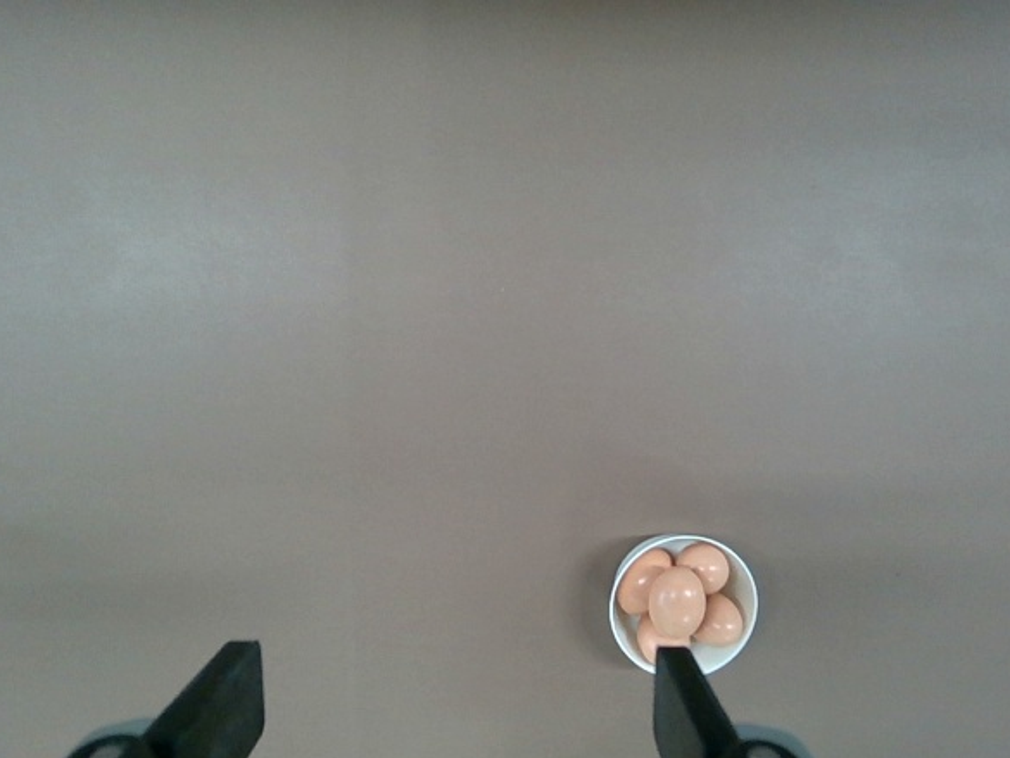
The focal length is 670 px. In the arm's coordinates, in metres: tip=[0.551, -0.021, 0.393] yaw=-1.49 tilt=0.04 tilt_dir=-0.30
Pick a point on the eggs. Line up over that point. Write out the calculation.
Eggs: at (677, 598)
Where the gripper would land: (484, 449)
Gap right in the image ≈ 0.147 m
Gap up in the image ≈ -0.110 m
Image right, in the arm's axes = (cos(yaw), sin(yaw)) = (cos(-1.49), sin(-1.49)) = (0.081, -0.997)
Image up, in the arm's axes = (-sin(yaw), cos(yaw)) = (0.997, 0.081)
Move = gap right × image right + gap up × image up = 0.147 × (0.081, -0.997) + (-0.110) × (0.997, 0.081) = (-0.098, -0.155) m
New position = tip + move = (0.551, -0.021) + (-0.098, -0.155) = (0.453, -0.176) m
Distance to move = √((-0.098)² + (-0.155)²) = 0.183 m
Lined up to begin with (within 0.02 m)? 0.183 ≥ 0.02, so no
